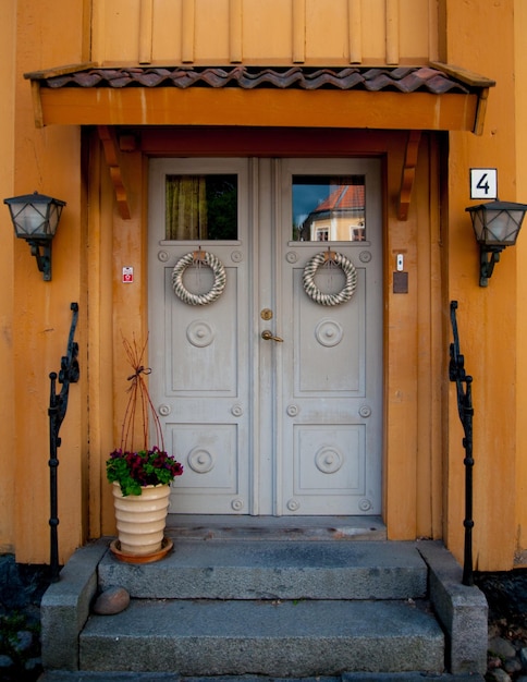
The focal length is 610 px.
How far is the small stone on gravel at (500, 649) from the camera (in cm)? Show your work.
Endpoints: (488, 643), (515, 652)
True span ≈ 17.4 cm
Span in the image = √((515 - 488)² + (652 - 643)²) = 28 px
Distance = focal length × true span / span in the image = 610 × 17.4 / 28 = 379.1 cm
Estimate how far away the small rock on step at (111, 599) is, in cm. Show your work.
Endpoints: (94, 602), (130, 602)
True span ≈ 21.0 cm
Span in the image = 130 - 94 = 36 px
Distance = focal length × true span / span in the image = 610 × 21.0 / 36 = 355.8 cm
